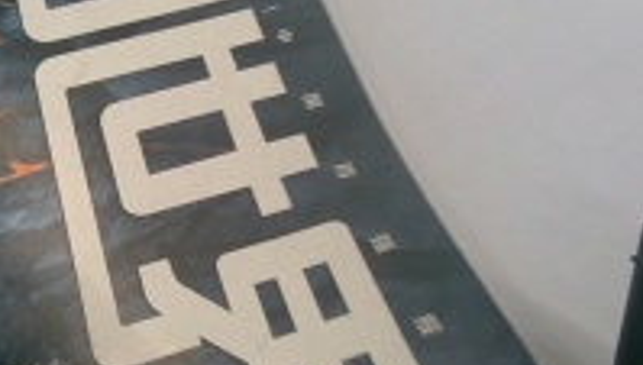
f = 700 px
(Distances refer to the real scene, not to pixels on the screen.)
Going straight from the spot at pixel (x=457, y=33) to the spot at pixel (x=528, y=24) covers 14 millimeters.
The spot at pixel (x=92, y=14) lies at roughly 118 millimeters from the camera.
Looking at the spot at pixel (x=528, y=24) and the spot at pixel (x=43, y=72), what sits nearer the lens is the spot at pixel (x=43, y=72).
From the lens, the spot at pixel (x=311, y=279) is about 95 millimeters away.
